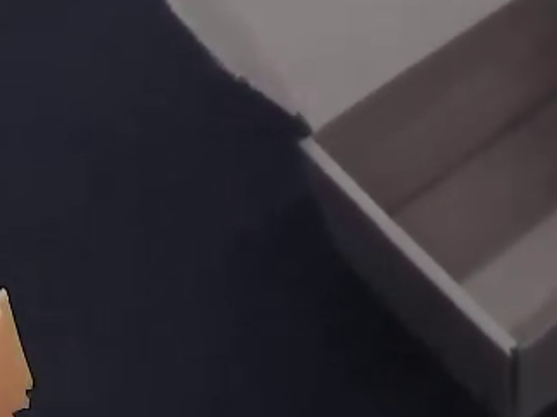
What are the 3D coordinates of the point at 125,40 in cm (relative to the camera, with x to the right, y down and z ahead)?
(-9.4, -10.0, 56.1)

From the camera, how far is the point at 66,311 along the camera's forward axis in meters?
0.466

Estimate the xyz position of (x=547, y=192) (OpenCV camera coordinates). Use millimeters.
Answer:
(127, -7, 440)

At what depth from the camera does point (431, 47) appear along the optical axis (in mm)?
386

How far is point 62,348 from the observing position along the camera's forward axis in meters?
0.454

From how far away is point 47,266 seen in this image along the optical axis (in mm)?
483

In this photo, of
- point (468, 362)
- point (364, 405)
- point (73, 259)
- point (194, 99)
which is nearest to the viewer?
point (468, 362)

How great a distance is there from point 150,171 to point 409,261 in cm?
20.2

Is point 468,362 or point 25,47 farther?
point 25,47

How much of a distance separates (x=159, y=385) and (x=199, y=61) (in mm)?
197

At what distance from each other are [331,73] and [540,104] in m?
0.138

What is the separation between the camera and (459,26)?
389 millimetres

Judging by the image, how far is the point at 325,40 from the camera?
1.260 ft

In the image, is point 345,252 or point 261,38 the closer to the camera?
point 261,38

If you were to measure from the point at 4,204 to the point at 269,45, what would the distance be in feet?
0.689

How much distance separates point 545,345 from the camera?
1.051ft

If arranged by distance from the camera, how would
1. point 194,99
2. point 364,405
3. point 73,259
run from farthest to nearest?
1. point 194,99
2. point 73,259
3. point 364,405

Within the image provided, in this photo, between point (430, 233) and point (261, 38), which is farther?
point (430, 233)

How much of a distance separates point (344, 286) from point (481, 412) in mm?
90

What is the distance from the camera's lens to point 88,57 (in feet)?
1.840

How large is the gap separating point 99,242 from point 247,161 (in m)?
0.089

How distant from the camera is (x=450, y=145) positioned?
1.446ft

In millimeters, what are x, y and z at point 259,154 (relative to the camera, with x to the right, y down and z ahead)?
(-10, -28, 493)
